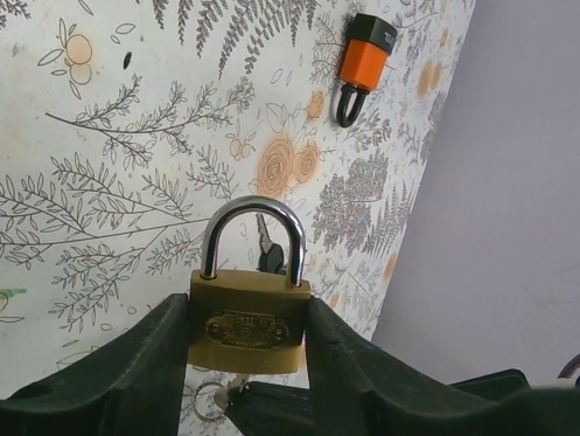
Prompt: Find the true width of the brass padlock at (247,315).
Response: Probably around 0.036 m.

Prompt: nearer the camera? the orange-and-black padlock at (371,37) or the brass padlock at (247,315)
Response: The closer one is the brass padlock.

